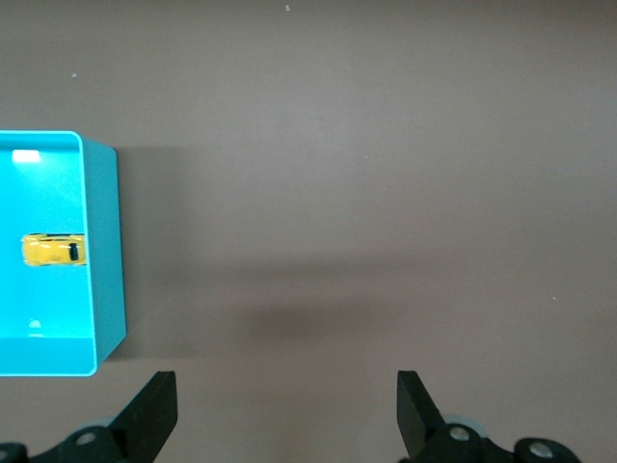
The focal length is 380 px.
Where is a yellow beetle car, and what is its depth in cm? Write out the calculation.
Location: (55, 251)
Endpoints: (54, 234), (54, 264)
Span in pixels = 264 − 234 = 30 px
True span ≈ 4.5 cm
Depth = focal length × true span ÷ span in pixels = 380 × 4.5 ÷ 30 = 57.0 cm
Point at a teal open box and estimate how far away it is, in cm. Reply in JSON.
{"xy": [103, 251], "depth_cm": 51.6}
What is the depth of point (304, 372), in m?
0.606
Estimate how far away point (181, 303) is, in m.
0.589
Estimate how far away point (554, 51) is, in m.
0.539
